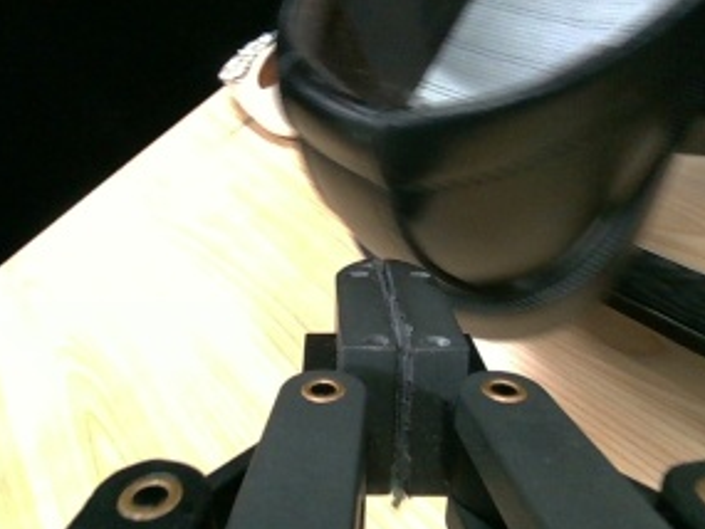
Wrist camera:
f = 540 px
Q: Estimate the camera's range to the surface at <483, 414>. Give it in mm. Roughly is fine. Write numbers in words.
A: Sixty-eight millimetres.
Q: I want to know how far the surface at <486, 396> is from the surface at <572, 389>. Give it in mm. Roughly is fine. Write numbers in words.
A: One hundred seventy-seven millimetres.
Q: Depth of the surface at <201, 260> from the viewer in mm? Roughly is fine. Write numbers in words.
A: Three hundred sixty-two millimetres.
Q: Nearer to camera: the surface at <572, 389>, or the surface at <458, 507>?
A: The surface at <458, 507>.
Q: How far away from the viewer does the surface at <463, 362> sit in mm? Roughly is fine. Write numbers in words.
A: Eighty-one millimetres.
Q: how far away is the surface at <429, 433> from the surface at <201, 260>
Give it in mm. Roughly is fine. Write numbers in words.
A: Three hundred three millimetres.
